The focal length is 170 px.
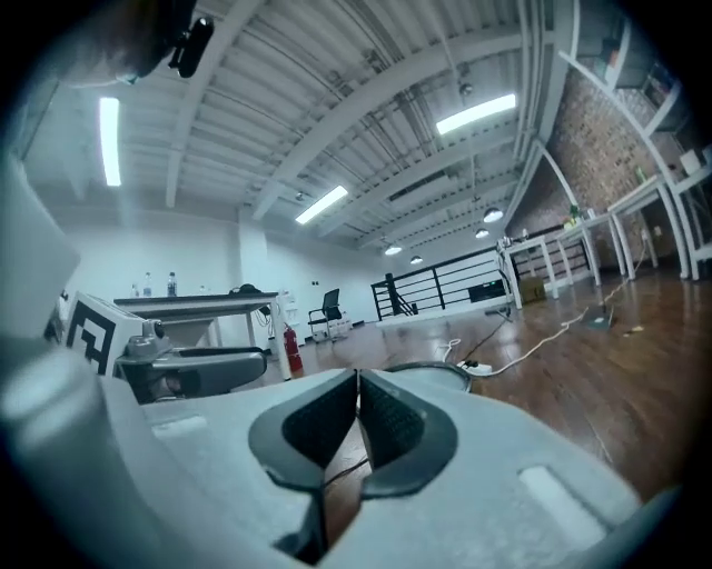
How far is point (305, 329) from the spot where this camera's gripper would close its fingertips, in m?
3.628

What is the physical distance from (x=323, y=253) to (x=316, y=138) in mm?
2973

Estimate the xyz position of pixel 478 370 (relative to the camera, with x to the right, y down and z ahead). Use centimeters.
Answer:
(59.5, 42.2, 67.4)

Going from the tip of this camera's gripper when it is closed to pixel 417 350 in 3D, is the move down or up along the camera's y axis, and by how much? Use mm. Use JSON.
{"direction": "down", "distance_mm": 517}

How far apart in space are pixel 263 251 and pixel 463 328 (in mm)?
3499

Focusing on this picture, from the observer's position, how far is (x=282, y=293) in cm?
304.7

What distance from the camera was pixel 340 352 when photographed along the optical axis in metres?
1.946

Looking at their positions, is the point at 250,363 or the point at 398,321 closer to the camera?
the point at 250,363

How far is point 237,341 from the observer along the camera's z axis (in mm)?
2347

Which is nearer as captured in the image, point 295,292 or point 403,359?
point 403,359

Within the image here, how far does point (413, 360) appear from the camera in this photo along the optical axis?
1159 mm

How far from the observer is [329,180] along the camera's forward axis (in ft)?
9.606

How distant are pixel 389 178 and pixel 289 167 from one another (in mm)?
2054

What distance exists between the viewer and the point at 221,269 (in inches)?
97.16

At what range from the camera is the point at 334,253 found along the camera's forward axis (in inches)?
192.21

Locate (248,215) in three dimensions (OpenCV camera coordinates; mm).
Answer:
(-2211, -1419, 2866)

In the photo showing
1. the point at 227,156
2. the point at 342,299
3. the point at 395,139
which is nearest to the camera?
the point at 227,156

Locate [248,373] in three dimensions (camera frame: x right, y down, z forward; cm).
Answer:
(-11.3, 9.1, 14.3)

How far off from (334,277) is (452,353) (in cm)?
391.8

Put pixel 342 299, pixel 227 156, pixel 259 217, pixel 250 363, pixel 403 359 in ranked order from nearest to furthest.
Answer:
pixel 250 363 → pixel 403 359 → pixel 227 156 → pixel 259 217 → pixel 342 299

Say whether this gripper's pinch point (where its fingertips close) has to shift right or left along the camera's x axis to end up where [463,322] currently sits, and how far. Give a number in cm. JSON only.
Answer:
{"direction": "right", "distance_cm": 131.8}

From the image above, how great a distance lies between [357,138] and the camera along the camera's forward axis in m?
2.120

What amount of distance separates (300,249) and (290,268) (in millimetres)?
621

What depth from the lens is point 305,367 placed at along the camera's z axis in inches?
61.23

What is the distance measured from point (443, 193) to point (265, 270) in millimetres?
4828

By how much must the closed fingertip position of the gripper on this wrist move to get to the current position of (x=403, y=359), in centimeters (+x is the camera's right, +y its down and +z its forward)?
(35.9, 53.5, 113.8)

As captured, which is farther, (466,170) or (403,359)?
(466,170)
